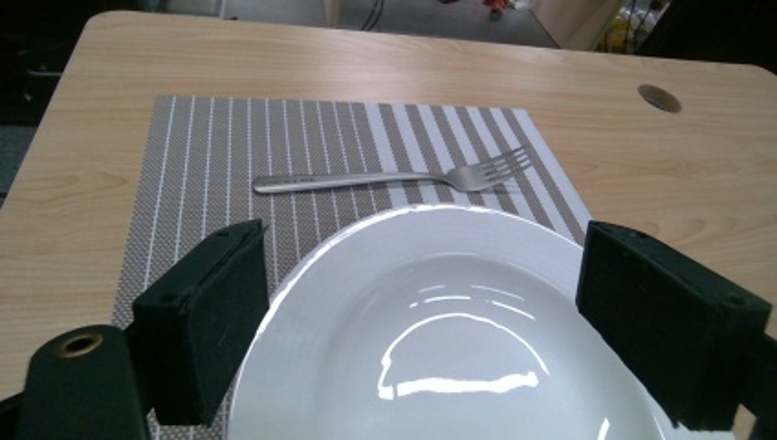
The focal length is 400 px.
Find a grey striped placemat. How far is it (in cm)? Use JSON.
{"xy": [222, 140], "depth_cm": 26.8}
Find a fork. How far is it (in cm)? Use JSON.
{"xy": [470, 178], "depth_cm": 28.8}
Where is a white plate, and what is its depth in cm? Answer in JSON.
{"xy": [424, 341], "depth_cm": 19.9}
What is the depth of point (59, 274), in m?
0.194
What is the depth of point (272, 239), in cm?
22.8
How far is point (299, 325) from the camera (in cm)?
16.7
